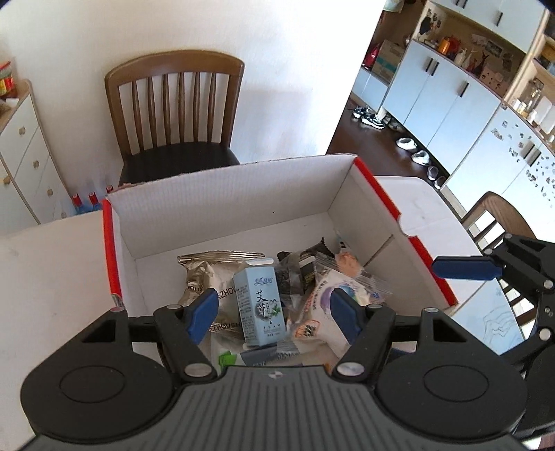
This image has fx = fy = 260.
Please tell me the depth of the spot at <58, 163> as seen from the camera. (Unit: cm) Number only. 72.6
Is the spot at <212, 283> further away from the camera than the spot at <86, 209>? True or false? False
Give the depth of the spot at <148, 253> relative to the camera. (Unit: cm) Number only. 27.5
